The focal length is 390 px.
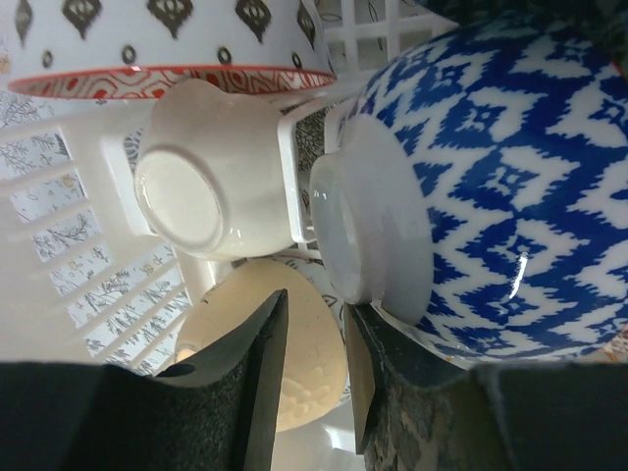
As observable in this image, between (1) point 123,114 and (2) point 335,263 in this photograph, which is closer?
(2) point 335,263

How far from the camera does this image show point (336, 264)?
0.125 metres

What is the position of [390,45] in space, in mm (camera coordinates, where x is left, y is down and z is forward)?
(-33, -90, 176)

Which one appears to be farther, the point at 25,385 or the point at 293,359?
the point at 293,359

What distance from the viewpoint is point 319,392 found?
0.687ft

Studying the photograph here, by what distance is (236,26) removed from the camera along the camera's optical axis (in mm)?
103

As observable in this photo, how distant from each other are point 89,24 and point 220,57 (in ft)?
0.113

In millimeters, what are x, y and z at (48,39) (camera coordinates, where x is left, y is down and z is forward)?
(74, -55, 104)

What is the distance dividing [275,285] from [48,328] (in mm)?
113

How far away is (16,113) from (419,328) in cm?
33.8

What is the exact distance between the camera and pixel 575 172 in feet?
0.264

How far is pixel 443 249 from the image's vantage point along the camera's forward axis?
3.76 inches

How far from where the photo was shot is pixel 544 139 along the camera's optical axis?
0.081m

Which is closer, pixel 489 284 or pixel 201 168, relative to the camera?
pixel 489 284

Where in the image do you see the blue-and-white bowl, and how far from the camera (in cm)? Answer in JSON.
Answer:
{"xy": [510, 186], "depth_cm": 8.4}

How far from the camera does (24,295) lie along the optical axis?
17.5 centimetres

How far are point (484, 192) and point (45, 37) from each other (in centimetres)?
12.3

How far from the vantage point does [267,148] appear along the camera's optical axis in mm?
169
